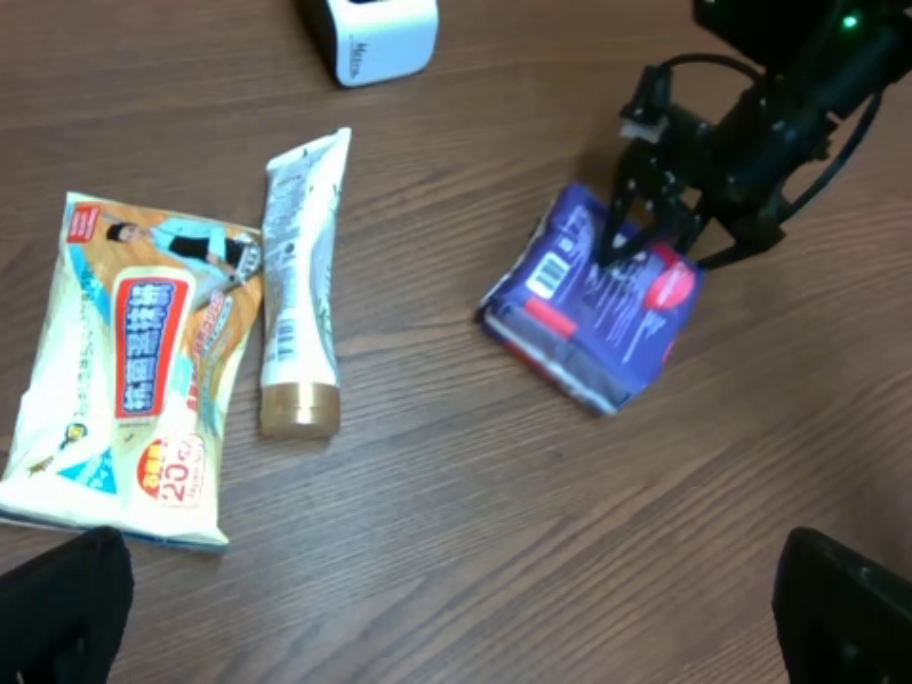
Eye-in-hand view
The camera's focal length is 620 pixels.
Coming at the packet seen at <156, 295> from the same side as the tube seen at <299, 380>: is that the left or right in the camera image?
right
On which side of the tube, right or left as the camera sees it, should a brace go so it doesn't tip when the gripper pushes it sideways?
left
From the wrist camera's view, if the gripper slides right, is it moving toward or away from the packet seen at <156, 295>?
away from
